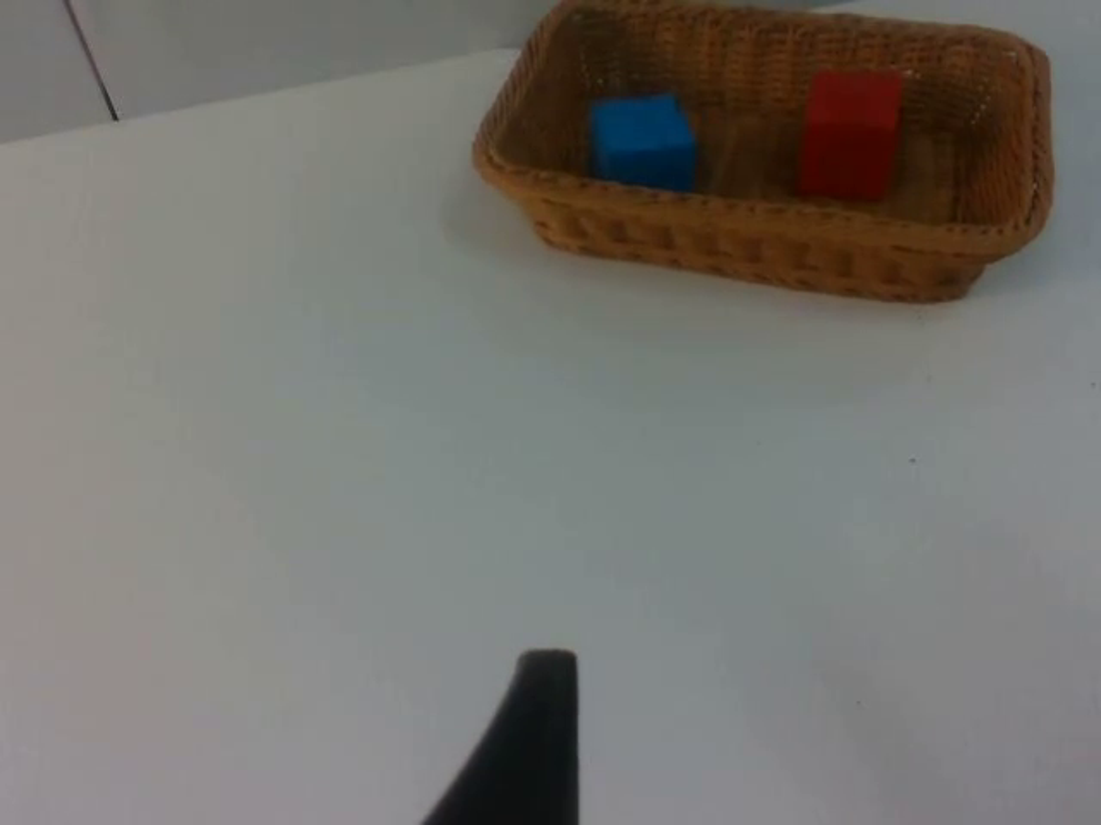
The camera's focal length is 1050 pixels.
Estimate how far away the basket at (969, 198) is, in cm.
53.6
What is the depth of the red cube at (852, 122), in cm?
56.3
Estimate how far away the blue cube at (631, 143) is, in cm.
56.1
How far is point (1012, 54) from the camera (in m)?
0.598
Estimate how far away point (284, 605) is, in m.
0.458
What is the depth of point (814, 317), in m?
0.562
